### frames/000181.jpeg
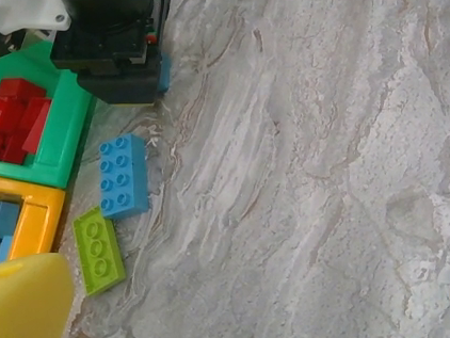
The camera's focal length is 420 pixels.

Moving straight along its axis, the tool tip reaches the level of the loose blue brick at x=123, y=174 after 21 centimeters.
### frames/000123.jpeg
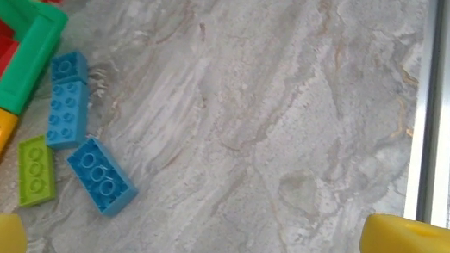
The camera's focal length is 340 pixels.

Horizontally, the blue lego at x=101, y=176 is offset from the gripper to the left.
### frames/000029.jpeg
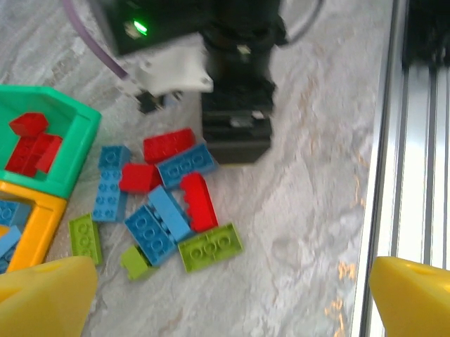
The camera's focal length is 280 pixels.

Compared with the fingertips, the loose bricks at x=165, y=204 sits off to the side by 7 centimeters left.
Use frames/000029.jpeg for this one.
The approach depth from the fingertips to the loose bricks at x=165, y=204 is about 19 centimeters.
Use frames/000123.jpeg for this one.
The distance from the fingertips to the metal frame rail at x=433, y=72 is 28 centimeters.
